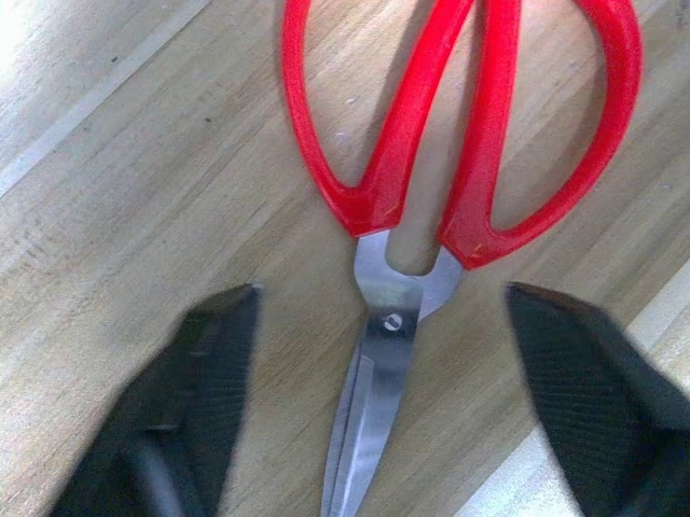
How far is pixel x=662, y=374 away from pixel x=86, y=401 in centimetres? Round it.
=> 12 centimetres
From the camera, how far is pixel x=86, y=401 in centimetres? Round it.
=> 10 centimetres
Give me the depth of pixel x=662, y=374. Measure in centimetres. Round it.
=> 6 centimetres
